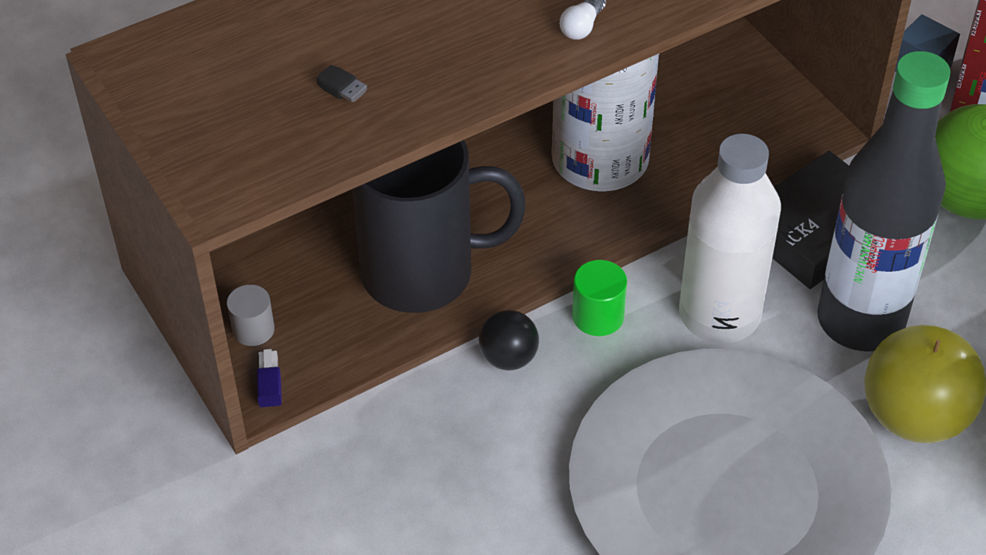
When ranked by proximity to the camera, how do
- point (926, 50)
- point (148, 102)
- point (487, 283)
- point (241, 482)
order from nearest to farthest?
point (148, 102) → point (241, 482) → point (487, 283) → point (926, 50)

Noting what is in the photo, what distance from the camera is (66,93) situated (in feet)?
4.406

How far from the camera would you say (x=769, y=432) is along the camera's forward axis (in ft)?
3.736

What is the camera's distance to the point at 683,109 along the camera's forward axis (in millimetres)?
1316

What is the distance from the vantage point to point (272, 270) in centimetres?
122.0

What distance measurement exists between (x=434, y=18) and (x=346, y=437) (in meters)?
0.273

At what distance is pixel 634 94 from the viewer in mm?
1189

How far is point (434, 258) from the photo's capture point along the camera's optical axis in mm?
1156

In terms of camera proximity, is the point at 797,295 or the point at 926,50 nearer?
the point at 797,295

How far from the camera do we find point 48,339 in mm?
1195

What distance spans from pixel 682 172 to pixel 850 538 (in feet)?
1.038

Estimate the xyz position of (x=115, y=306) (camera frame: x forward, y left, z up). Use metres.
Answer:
(1.213, 0.258, -0.019)

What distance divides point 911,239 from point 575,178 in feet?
0.851

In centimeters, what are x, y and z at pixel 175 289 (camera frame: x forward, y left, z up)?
(107.7, 19.2, -0.7)

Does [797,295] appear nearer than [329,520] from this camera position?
No

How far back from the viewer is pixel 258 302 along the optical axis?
1164 mm

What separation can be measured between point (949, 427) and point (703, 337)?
0.578 ft
